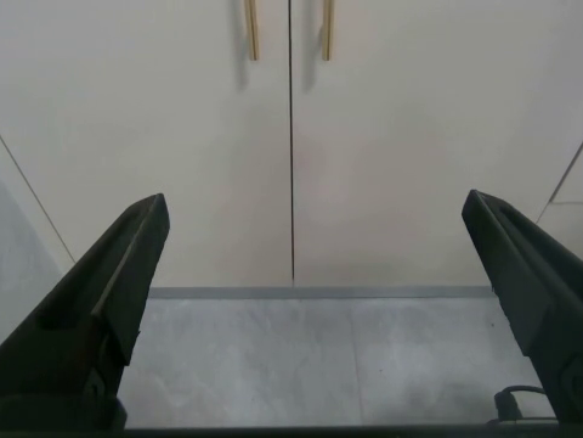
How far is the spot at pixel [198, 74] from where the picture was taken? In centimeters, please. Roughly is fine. 49 cm
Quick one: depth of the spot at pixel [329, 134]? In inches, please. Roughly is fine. 21 in
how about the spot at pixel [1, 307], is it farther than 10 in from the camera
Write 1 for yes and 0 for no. 1
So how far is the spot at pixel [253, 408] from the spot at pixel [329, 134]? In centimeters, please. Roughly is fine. 51 cm
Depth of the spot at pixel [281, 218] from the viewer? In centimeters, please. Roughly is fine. 66 cm
